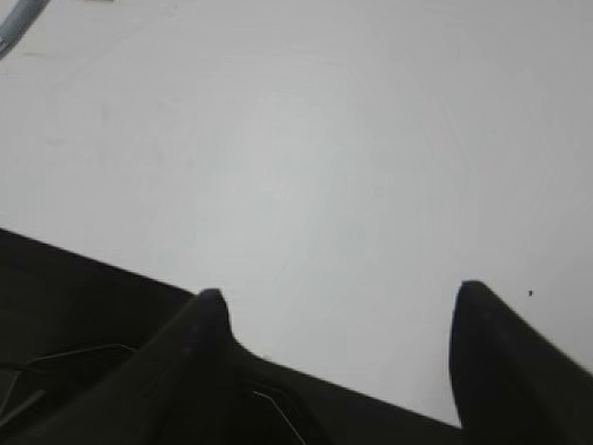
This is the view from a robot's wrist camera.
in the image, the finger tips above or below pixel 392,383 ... above
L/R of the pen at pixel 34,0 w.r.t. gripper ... left
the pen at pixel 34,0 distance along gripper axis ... 33.8 cm
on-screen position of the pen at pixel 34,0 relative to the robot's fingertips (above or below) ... above
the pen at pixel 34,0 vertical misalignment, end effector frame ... 3.7 cm up
